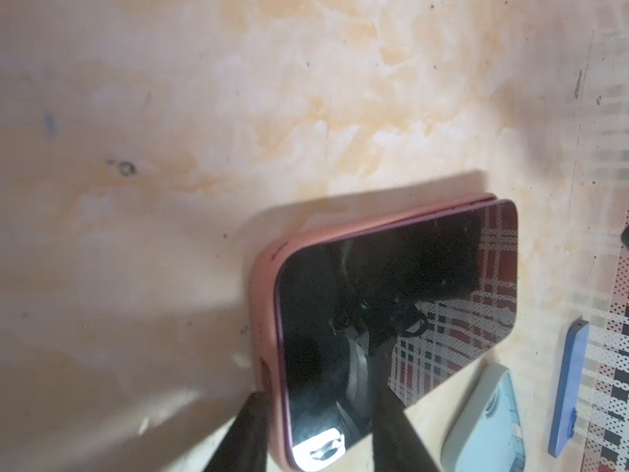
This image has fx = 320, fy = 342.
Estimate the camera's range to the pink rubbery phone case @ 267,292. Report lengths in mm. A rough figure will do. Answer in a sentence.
The pink rubbery phone case @ 267,292 lies at roughly 90 mm from the camera.
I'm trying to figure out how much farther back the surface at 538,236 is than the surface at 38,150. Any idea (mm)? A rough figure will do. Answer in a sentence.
How much farther the surface at 538,236 is than the surface at 38,150 from the camera: 188 mm.
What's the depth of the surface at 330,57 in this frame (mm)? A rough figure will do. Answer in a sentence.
From the viewpoint of this photo, the surface at 330,57 is 101 mm away.
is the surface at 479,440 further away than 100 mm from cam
Yep
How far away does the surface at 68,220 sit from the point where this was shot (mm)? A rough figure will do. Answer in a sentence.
The z-distance from the camera to the surface at 68,220 is 67 mm.
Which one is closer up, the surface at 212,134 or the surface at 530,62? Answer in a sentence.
Of the surface at 212,134 and the surface at 530,62, the shallower in depth is the surface at 212,134.
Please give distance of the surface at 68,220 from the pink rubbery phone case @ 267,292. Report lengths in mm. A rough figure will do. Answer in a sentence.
The real-world distance between the surface at 68,220 and the pink rubbery phone case @ 267,292 is approximately 47 mm.
